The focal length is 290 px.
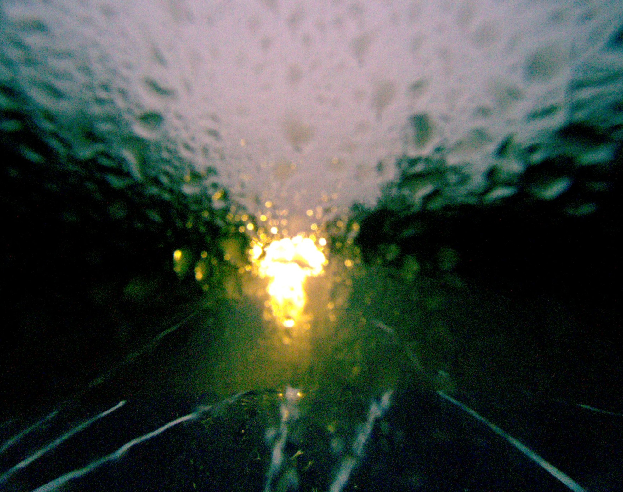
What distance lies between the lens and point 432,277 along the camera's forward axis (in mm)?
12818

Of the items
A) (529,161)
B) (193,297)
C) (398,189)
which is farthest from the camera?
(398,189)

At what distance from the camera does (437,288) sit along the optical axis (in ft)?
33.3

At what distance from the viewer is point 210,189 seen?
61.1m

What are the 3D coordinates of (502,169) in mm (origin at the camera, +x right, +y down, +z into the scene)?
(8934, -3583, 14088)

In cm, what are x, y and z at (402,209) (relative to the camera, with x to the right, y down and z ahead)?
(935, -377, 3045)

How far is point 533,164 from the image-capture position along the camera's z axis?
13.1m

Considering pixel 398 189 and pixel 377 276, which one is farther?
pixel 398 189

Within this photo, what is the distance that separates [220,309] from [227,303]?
53 cm

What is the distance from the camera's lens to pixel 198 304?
27.2 feet

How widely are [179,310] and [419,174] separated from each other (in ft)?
103

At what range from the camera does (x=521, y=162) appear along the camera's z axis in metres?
14.0

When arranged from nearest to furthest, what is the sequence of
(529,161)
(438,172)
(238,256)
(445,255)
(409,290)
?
(409,290) → (529,161) → (445,255) → (438,172) → (238,256)

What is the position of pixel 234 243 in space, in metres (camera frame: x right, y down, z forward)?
(-11.63, -0.26, 42.21)

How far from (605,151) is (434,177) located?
72.5 feet

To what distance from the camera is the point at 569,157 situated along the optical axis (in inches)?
479

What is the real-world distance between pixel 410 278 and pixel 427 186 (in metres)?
22.1

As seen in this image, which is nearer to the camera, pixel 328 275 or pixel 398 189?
pixel 328 275

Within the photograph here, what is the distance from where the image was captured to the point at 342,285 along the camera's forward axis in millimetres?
11171

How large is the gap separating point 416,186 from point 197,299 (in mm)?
28877

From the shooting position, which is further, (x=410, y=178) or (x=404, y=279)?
(x=410, y=178)

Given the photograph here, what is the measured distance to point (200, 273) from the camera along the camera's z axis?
24.6 m

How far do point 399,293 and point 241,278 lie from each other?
8319 mm
